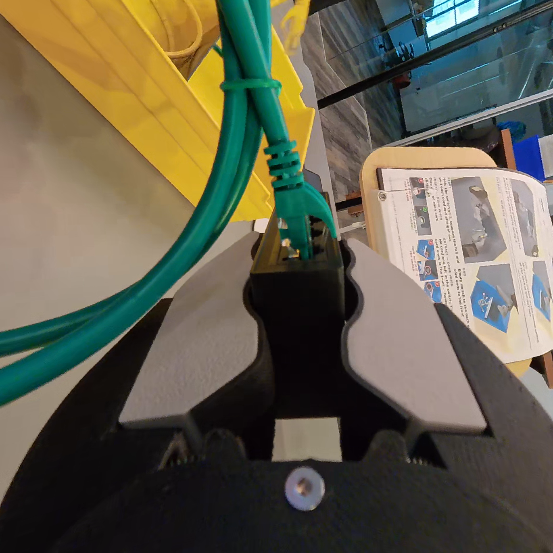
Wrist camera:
Prompt: Depth to the spot at pixel (315, 403), please. Reply in plain English.
Response: I'd say 3.8 in.

Prompt: How far into the scene is the spot at pixel (111, 234), counting from the camera? Reply in plain English.
Response: The spot at pixel (111, 234) sits about 11.4 in away.

Prompt: From this vantage point, how far off is the spot at pixel (62, 77)? Reply in plain English.
Response: The spot at pixel (62, 77) sits about 10.8 in away.

Prompt: Depth estimate for the spot at pixel (94, 451), please. Reply in plain English.
Response: I'd say 2.4 in.

Prompt: Which is the more faraway one, the spot at pixel (18, 207) or the spot at pixel (259, 357)? Reply in plain English.
Response: That would be the spot at pixel (18, 207).

